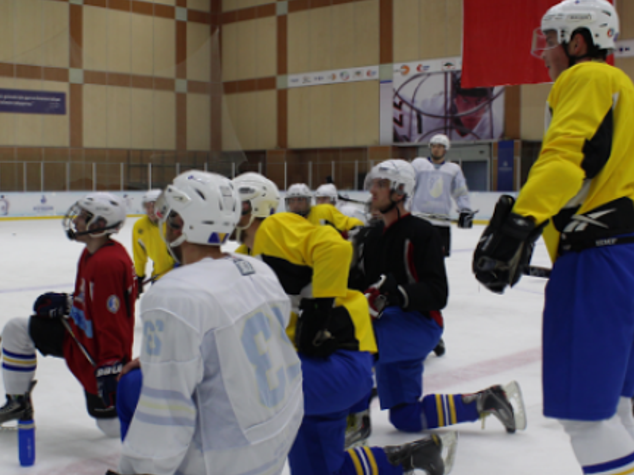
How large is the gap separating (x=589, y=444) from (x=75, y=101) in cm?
2422

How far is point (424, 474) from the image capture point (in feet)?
10.5

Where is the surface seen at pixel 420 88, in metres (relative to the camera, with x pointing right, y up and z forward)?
(2.94, 4.26, 23.89)

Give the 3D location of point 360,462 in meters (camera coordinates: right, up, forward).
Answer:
(0.15, -0.81, 2.98)

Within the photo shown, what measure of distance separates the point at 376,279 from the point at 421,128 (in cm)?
2037

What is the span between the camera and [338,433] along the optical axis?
289 centimetres

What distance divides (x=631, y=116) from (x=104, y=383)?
236cm

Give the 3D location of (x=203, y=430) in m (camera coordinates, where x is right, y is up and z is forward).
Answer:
(-0.28, -0.48, 2.05)

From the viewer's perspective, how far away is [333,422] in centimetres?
285

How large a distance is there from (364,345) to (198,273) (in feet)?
3.62

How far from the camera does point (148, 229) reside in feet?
22.4

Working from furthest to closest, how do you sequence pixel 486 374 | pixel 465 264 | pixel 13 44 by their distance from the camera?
pixel 13 44 > pixel 465 264 > pixel 486 374

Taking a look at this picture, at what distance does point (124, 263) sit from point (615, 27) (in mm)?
2216

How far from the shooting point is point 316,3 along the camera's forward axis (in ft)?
85.6

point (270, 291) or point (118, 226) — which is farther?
point (118, 226)

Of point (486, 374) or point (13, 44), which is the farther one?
point (13, 44)

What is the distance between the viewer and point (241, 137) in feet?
93.1

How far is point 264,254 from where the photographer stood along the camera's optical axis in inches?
125

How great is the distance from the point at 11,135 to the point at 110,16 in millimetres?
5116

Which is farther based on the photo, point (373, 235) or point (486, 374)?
point (486, 374)

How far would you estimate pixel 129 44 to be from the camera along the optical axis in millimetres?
26106

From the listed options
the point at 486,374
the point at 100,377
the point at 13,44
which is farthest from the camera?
the point at 13,44

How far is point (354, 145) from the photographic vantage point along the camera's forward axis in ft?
83.7
